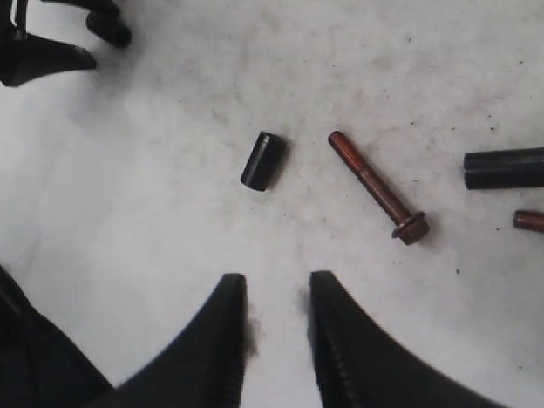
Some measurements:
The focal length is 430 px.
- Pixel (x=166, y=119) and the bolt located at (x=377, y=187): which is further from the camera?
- Pixel (x=166, y=119), by depth.
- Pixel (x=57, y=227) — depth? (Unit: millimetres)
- Pixel (x=57, y=227) sits about 390 mm away.
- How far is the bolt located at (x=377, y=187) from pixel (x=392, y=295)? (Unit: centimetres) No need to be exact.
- Roughly 6 cm in a straight line.
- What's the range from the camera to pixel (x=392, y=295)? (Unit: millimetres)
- 240 mm, roughly.
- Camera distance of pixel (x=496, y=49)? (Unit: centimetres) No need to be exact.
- Approximately 21 cm.
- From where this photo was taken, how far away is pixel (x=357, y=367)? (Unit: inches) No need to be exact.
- Around 3 in.
